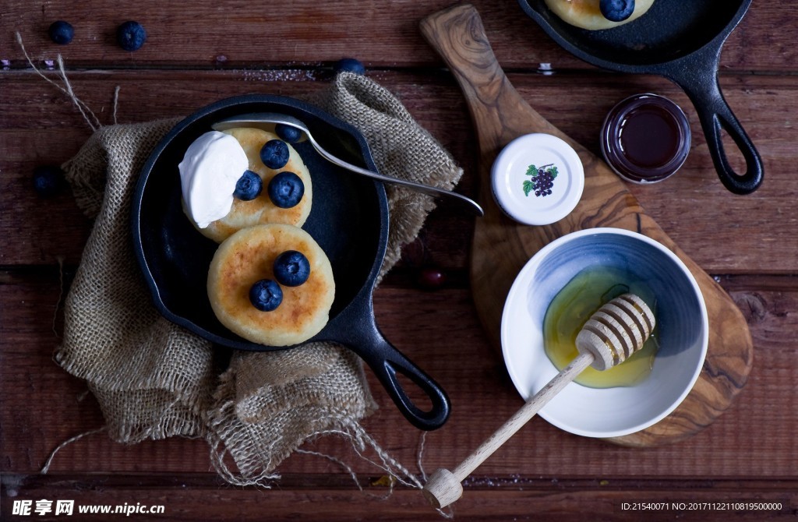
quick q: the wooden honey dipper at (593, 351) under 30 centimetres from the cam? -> No.
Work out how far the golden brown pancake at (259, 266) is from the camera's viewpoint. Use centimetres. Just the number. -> 58.9
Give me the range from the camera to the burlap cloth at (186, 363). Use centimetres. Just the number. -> 60.7
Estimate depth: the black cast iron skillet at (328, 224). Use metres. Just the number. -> 0.632
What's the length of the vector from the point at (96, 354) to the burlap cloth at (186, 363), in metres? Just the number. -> 0.059
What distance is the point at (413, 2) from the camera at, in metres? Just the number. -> 0.651
